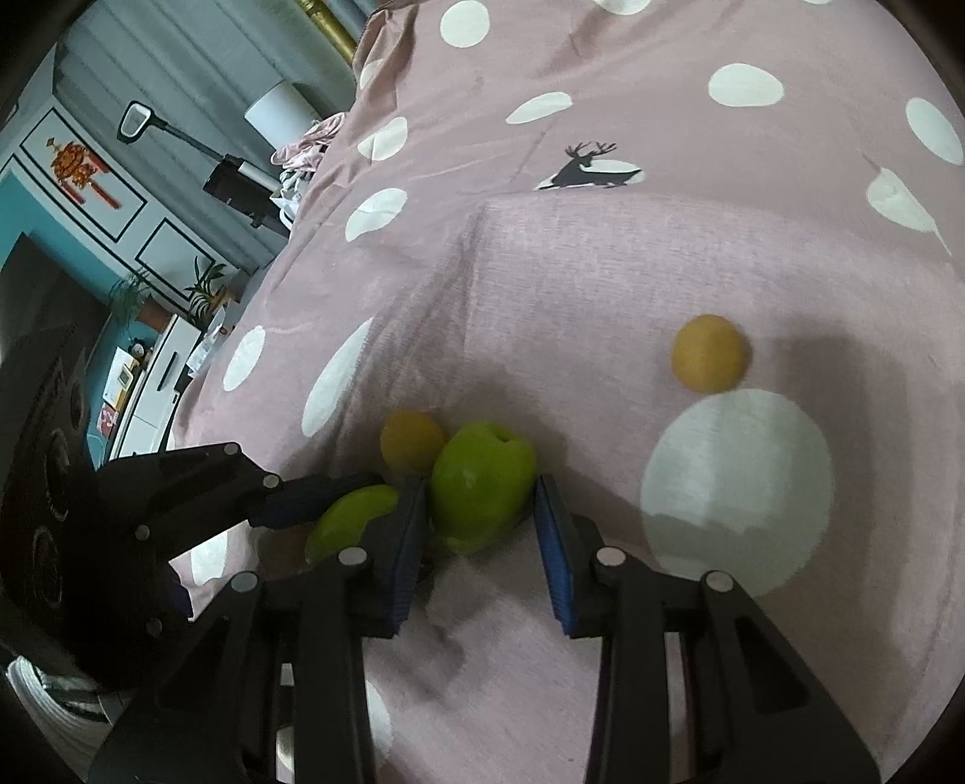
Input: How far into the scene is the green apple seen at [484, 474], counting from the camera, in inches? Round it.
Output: 4 inches
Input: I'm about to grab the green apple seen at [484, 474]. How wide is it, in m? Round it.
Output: 0.03 meters
